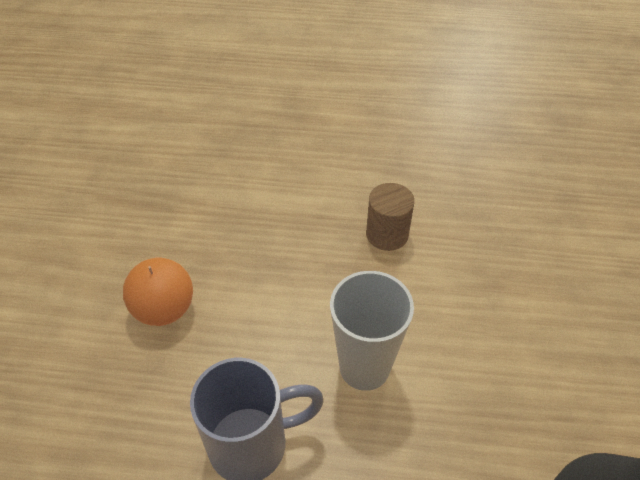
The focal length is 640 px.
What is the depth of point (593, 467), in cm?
35.4
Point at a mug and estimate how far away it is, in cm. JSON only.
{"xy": [240, 412], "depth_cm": 59.2}
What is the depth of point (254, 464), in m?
0.524
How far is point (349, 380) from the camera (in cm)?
60.2
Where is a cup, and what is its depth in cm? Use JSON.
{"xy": [369, 317], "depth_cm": 60.1}
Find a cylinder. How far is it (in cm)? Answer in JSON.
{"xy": [389, 216], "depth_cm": 66.6}
